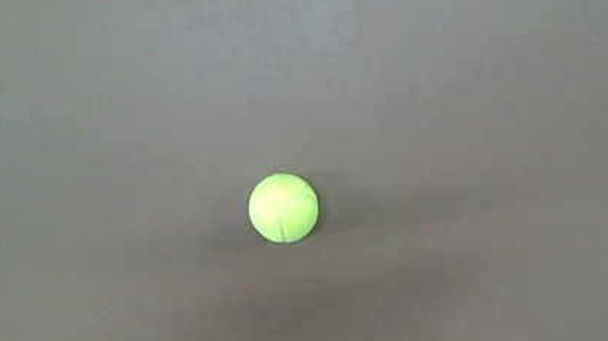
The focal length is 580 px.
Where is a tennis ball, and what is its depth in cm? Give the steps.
Pixel: (285, 205)
Endpoints: (259, 184), (308, 233)
Size in the image = sqrt((308 - 259)**2 + (233 - 184)**2) = 69 px
Physical size ~ 6.5 cm
Depth = focal length * physical size / size in the image = 580 * 6.5 / 69 = 54.6 cm
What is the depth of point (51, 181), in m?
0.573
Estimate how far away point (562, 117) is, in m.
0.572
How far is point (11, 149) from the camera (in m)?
0.565
